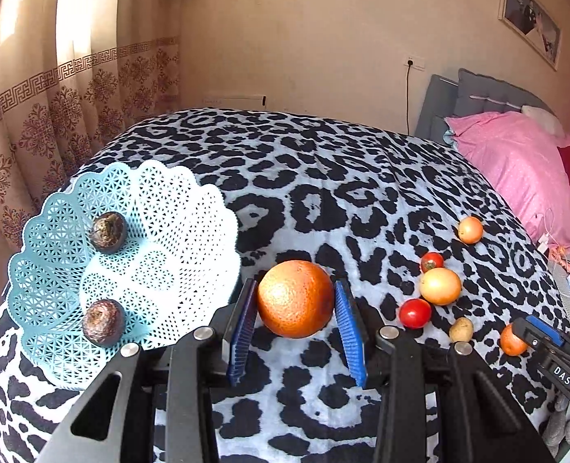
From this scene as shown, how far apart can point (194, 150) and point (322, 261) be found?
0.830 feet

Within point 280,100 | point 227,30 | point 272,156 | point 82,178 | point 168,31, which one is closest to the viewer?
point 82,178

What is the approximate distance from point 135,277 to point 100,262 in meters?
0.048

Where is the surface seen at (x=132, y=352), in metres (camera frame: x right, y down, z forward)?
(-0.050, 0.040, 0.064)

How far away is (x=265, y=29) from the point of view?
1.130 m

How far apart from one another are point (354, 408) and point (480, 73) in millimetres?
2245

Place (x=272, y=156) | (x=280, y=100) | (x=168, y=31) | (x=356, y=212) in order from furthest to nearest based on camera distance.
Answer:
(x=280, y=100), (x=168, y=31), (x=272, y=156), (x=356, y=212)

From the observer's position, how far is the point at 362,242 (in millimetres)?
262

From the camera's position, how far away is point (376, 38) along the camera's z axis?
1155mm

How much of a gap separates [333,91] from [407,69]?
1.815 ft

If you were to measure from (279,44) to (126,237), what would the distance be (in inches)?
59.17

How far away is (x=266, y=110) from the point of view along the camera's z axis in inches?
59.34

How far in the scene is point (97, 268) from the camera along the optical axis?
19.2cm

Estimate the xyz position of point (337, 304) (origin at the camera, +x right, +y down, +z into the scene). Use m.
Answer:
(0.024, 0.034, 0.110)

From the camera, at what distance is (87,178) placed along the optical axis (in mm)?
195

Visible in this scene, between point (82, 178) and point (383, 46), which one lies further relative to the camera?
point (383, 46)

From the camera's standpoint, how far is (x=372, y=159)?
0.391 m

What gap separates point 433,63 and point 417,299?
183.0cm

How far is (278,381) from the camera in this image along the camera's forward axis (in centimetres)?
16.0

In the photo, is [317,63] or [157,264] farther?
[317,63]

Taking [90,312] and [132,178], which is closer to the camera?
[90,312]

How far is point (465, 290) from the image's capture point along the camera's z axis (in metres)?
0.227

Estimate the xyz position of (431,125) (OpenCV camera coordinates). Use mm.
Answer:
(1008, -728, 1414)
